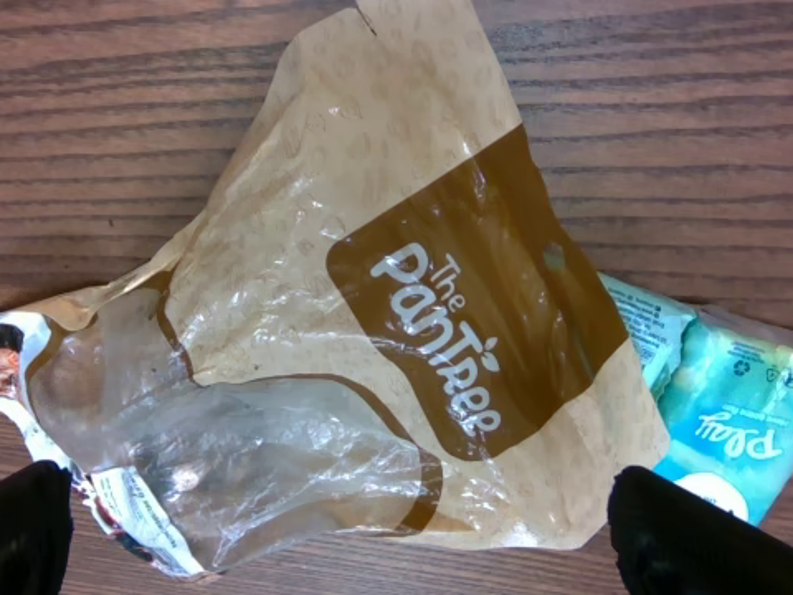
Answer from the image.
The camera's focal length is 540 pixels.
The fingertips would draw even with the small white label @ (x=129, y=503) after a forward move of 68 mm.
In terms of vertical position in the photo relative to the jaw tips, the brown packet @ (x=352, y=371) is further up.
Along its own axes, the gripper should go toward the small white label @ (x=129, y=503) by 79 mm to the left and 73 mm down.
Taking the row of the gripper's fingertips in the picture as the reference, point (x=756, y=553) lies below it.
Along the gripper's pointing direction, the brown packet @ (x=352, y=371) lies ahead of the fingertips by 48 mm.
